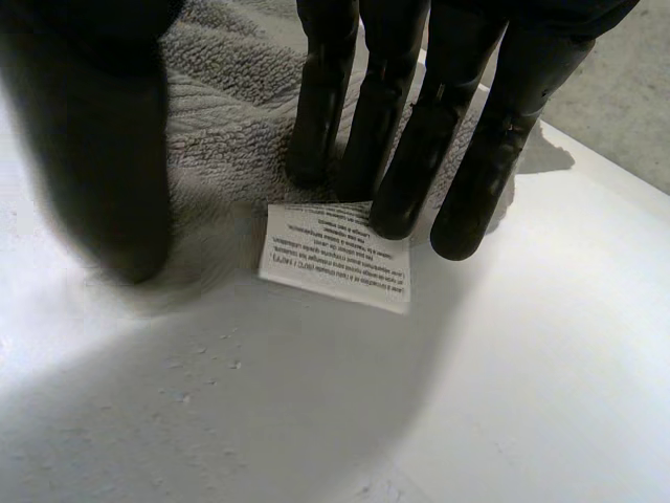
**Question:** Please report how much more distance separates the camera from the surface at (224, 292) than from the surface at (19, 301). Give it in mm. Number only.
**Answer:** 23

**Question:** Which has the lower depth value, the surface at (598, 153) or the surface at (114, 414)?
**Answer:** surface at (114, 414)

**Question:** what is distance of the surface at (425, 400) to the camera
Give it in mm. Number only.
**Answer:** 117

